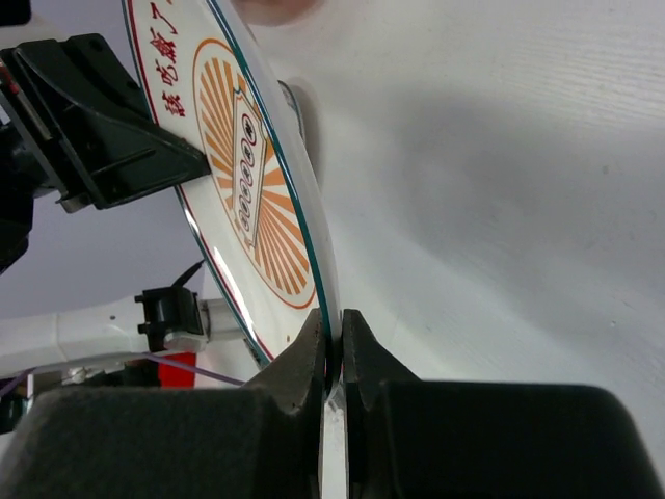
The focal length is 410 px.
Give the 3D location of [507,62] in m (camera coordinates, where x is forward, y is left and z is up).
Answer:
(0.251, -0.105, 0.117)

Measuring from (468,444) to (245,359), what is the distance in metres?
0.712

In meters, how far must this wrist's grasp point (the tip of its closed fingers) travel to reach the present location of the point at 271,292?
0.071

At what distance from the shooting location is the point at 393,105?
348mm

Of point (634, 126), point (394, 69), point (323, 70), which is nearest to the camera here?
point (634, 126)

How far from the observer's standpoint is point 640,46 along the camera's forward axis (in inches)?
7.48

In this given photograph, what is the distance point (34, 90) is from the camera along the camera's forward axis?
23.6 cm

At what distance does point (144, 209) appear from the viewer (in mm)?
769

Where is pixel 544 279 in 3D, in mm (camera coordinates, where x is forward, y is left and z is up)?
(235, -120, -15)

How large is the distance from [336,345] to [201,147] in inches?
6.62

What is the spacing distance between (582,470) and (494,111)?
10.50 inches

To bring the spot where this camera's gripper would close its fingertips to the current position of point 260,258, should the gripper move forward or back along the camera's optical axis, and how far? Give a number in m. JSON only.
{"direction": "forward", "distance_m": 0.061}

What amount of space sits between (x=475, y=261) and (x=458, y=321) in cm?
4.6

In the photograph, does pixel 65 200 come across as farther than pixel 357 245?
No

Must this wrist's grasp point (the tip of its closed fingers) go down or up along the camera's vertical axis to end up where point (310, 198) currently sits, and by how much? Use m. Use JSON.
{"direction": "up", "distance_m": 0.038}

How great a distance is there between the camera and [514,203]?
0.821 feet

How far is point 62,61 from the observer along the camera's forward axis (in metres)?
0.235

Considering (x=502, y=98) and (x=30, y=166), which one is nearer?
(x=502, y=98)

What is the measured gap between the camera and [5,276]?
0.709 meters

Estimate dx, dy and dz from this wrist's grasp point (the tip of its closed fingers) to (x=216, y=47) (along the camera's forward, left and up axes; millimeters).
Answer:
(8, 45, 103)

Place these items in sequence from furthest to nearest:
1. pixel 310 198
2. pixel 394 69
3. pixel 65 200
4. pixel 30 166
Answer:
pixel 394 69
pixel 30 166
pixel 65 200
pixel 310 198

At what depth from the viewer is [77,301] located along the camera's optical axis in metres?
0.789

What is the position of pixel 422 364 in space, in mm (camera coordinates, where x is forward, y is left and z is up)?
(327, -68, -90)

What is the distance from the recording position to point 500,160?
0.847ft

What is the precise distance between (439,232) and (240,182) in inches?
6.51

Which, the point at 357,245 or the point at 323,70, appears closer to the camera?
the point at 357,245

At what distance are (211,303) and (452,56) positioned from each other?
1.503 ft
